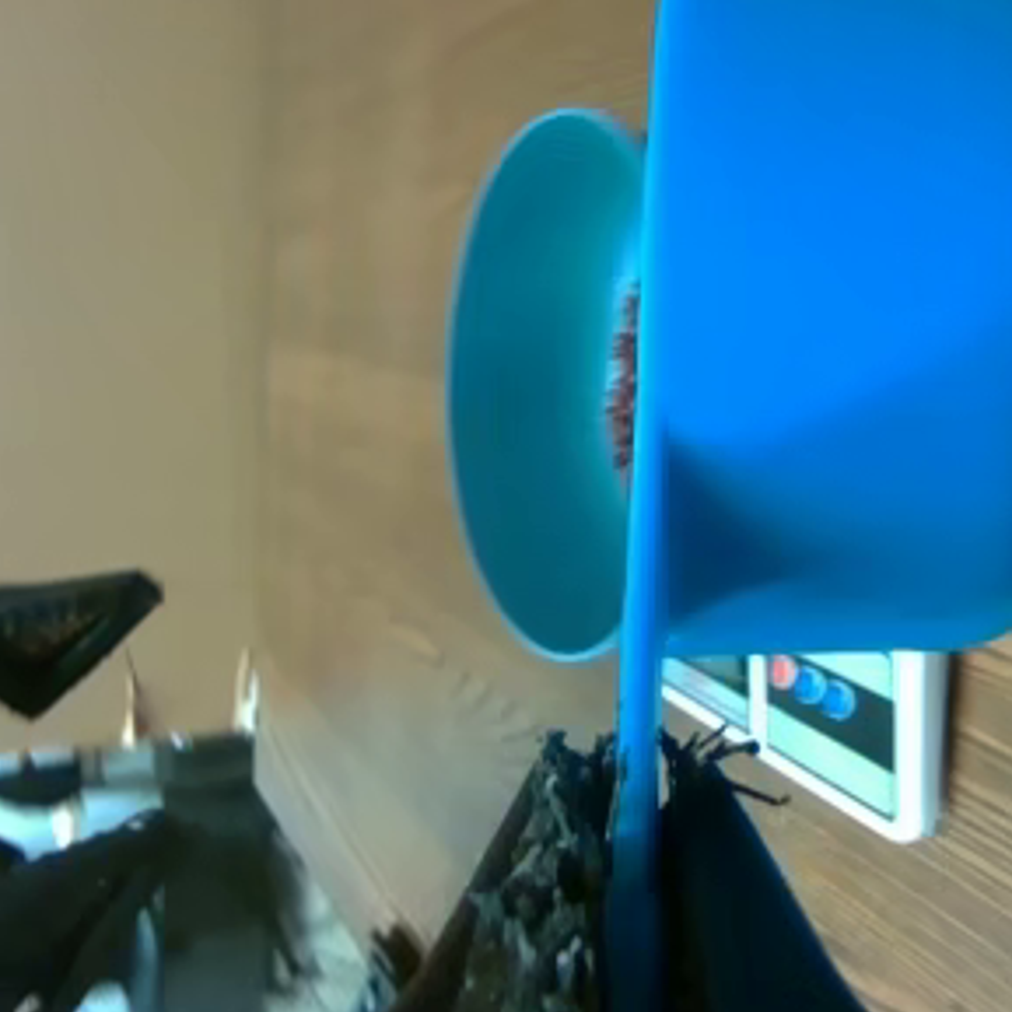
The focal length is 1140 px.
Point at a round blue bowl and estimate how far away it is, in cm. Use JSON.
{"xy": [548, 267], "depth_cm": 41.8}
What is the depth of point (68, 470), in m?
1.012
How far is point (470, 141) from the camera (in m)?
0.664
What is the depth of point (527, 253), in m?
0.413
